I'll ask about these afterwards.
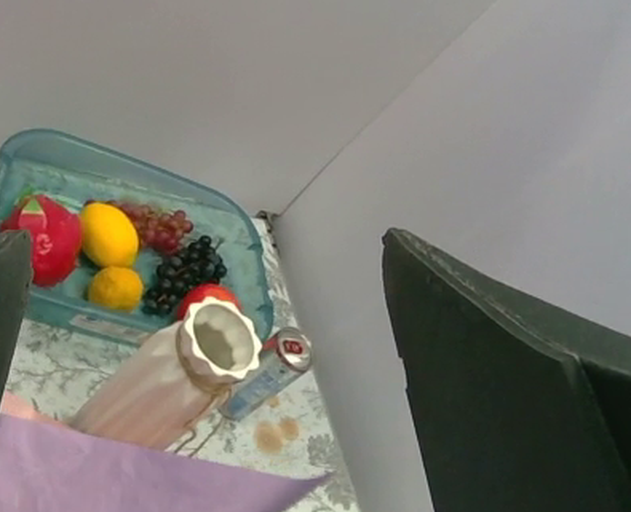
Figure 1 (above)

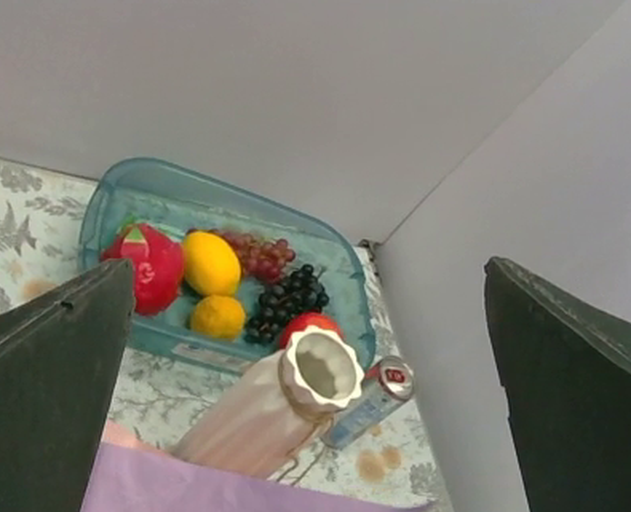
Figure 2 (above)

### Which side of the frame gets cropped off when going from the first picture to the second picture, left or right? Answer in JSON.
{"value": "right"}

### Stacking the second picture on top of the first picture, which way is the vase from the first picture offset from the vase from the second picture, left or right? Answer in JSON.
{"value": "left"}

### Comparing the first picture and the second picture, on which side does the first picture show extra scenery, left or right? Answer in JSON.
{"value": "right"}

